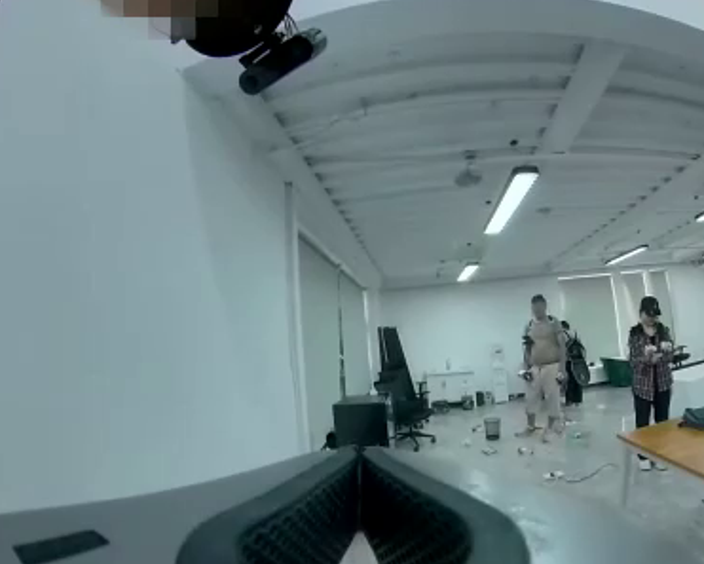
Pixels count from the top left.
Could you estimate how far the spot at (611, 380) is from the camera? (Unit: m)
4.39
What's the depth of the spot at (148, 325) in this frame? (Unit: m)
0.81
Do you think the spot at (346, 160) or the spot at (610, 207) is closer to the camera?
spot at (346, 160)
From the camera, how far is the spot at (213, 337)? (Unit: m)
1.11
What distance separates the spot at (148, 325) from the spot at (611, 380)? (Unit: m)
7.21
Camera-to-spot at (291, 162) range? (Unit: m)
1.91
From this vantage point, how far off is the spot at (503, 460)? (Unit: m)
2.58
